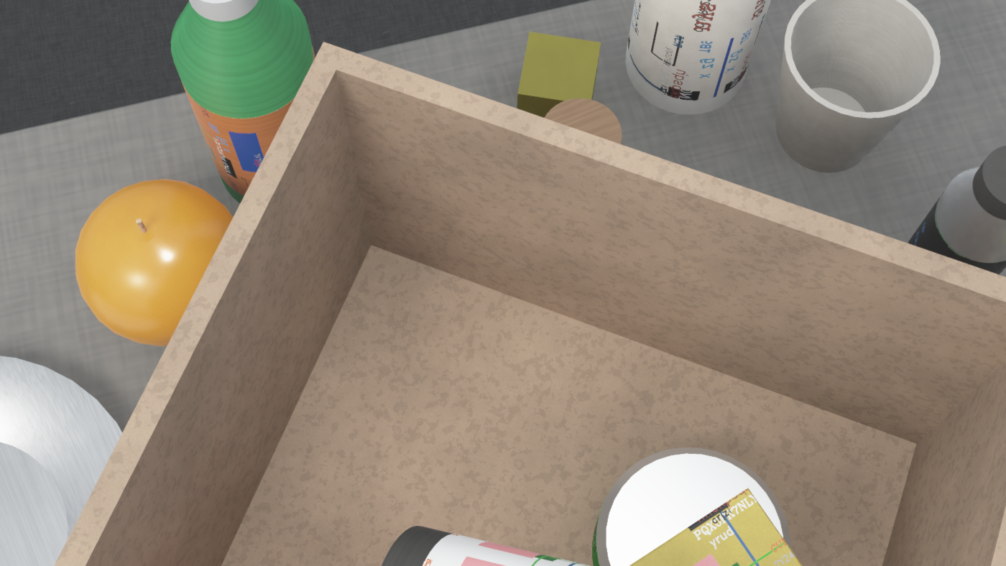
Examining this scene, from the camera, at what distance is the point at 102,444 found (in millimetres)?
625

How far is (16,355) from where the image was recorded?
0.655 meters

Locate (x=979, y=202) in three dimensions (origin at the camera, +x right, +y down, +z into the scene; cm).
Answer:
(20.6, -3.5, 58.4)

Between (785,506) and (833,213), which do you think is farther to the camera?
(833,213)

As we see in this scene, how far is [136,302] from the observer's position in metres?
0.601

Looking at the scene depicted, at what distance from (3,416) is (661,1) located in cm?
36.4

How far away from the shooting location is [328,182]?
22.19 inches

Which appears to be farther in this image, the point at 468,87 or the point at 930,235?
the point at 468,87

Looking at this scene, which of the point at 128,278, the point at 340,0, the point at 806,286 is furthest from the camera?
the point at 340,0

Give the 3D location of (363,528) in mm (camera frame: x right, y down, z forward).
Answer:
(-64, 113, 621)

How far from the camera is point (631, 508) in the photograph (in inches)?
23.25

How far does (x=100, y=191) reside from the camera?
27.11 inches

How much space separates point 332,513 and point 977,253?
315 mm

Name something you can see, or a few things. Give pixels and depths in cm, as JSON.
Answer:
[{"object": "cube", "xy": [556, 72], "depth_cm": 67.5}]

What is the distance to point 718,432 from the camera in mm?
640

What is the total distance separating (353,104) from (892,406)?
277 millimetres

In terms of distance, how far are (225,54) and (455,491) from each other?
0.224 meters

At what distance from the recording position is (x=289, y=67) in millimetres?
581
